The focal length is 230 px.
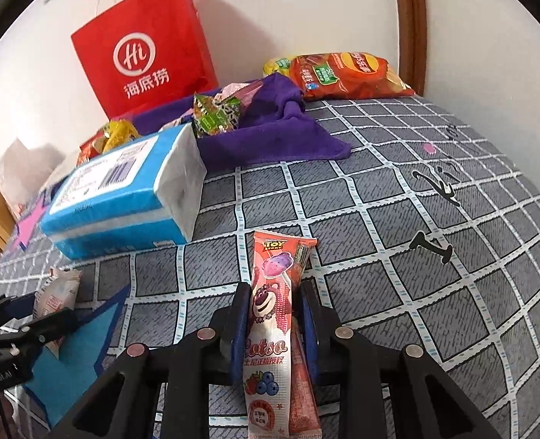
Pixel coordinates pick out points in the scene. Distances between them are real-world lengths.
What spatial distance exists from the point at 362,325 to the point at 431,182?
0.442 ft

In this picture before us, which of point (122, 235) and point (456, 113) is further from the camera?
point (456, 113)

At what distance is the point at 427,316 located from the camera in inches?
3.61

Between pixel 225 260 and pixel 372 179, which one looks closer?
pixel 225 260

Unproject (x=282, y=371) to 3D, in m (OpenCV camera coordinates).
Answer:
(0.005, 0.061, 0.079)

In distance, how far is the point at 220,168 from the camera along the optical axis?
214mm

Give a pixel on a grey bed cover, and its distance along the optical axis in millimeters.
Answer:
(365,215), 148 millimeters

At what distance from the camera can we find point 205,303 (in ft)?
0.408

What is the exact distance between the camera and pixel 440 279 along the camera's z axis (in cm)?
10.4

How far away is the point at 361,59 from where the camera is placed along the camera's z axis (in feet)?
0.962

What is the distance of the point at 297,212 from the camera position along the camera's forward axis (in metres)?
0.162

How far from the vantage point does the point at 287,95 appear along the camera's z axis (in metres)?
0.237

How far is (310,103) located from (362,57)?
0.461 ft

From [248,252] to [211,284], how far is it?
0.100ft

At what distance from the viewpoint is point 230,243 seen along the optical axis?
0.496 feet

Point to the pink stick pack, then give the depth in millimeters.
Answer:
(276,336), 86 millimeters

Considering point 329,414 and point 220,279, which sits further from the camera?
point 220,279

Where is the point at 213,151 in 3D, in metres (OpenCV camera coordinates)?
(-0.050, -0.061, 0.199)

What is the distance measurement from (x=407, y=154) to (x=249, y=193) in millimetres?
153
